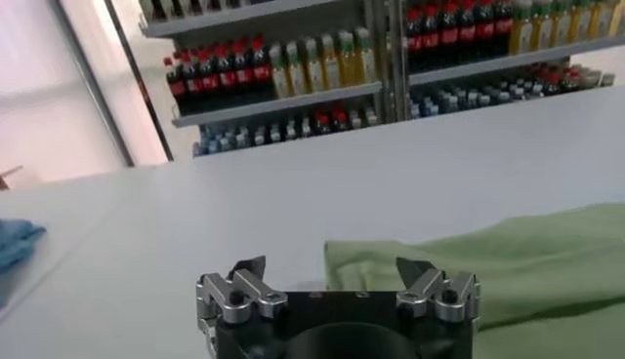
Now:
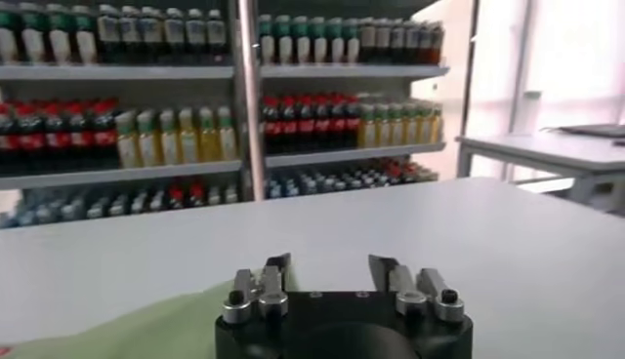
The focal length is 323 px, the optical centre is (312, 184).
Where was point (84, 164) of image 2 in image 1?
[248, 98]
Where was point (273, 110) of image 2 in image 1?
[414, 23]
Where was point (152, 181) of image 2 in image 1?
[299, 109]
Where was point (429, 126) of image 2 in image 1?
[609, 14]
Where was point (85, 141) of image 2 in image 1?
[247, 77]
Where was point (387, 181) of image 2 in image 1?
[542, 91]
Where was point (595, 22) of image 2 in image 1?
out of view
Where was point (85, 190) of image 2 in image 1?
[245, 122]
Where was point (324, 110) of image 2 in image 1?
[471, 15]
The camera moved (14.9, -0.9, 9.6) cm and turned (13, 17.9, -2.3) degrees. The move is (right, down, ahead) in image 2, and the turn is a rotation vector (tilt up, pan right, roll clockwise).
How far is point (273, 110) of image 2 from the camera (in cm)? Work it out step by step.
Match in image 1: (414, 23)
Lens distortion: small
With the camera's turn undone = (414, 23) rotated by (-13, -17.9, 2.3) degrees = (310, 114)
Parallax in x = 310 - 273 = 37 px
Pixels from centre = 310 - 312 = -2 px
Depth = (focal length * move right - pixels from centre * move ahead) / parallax = (323 * 14.9 - (-2) * 9.6) / 37 = (4812.7 - (-19.2)) / 37 = 4831.9 / 37 = 130.6 cm
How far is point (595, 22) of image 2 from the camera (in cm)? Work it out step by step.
Match in image 1: out of view, so can't triangulate
Depth ~ 236.3 cm
